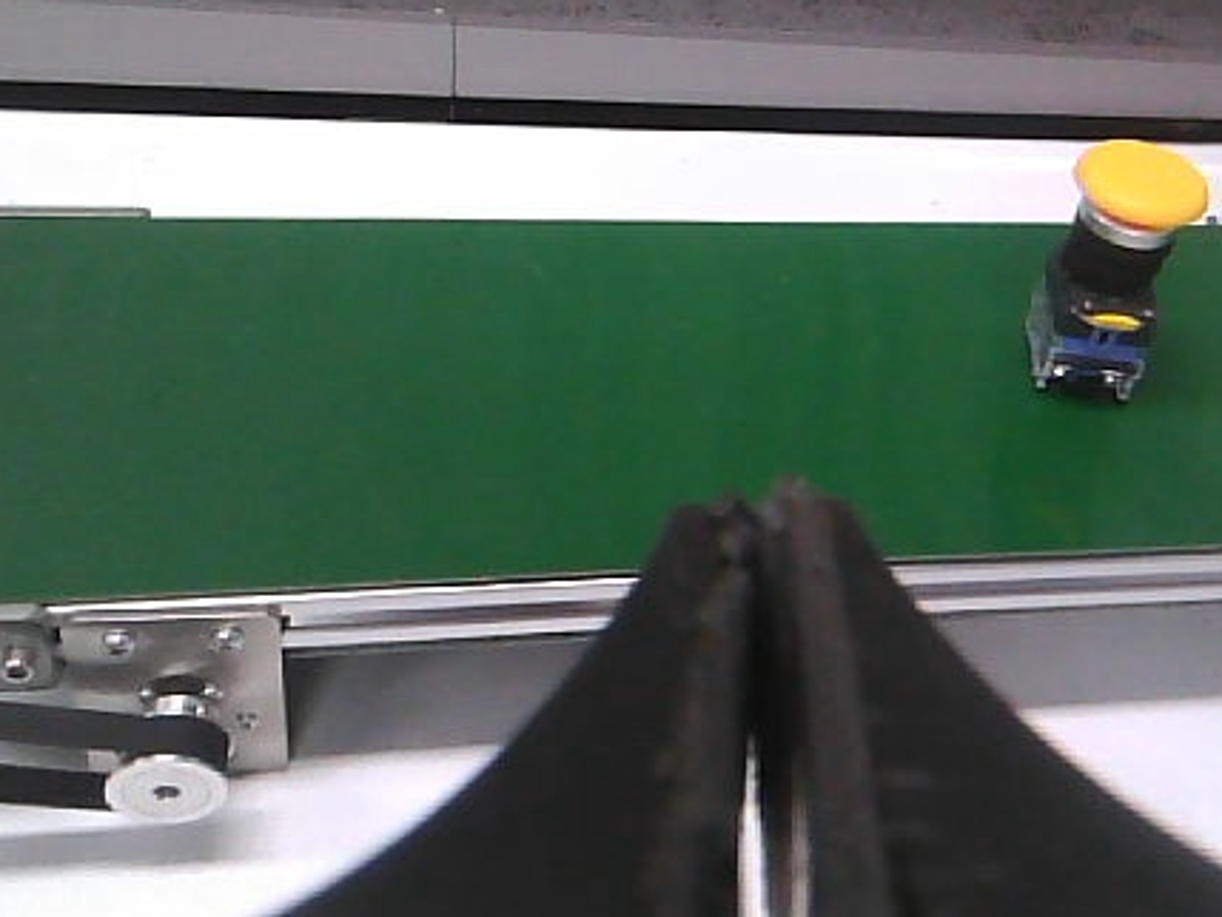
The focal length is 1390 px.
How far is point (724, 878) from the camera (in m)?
0.07
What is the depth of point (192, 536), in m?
0.35
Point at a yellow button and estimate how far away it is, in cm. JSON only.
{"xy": [1135, 180], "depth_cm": 39.5}
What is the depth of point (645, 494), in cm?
38.2
